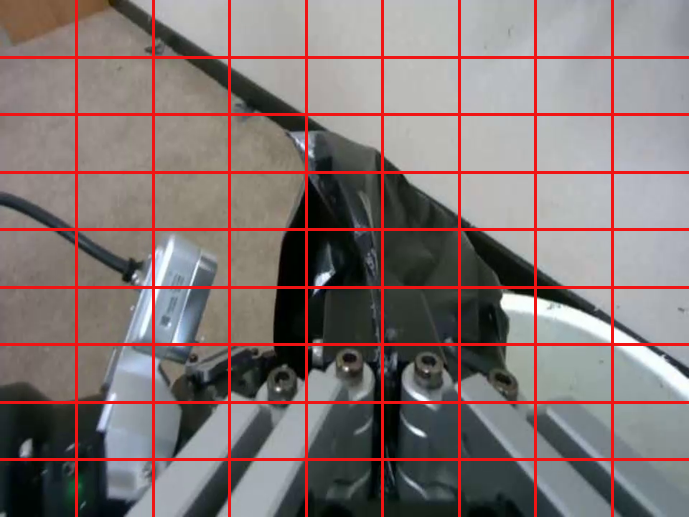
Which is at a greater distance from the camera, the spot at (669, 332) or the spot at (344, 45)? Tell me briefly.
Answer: The spot at (344, 45), I'd say.
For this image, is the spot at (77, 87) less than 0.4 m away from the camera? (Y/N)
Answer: N
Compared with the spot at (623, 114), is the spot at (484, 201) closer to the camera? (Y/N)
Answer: N
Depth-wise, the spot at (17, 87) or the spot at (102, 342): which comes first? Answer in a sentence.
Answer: The spot at (102, 342) is nearer.
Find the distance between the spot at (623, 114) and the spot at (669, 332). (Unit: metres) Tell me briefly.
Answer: About 0.236 m.
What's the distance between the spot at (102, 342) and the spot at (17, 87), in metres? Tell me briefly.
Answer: About 0.851 m.
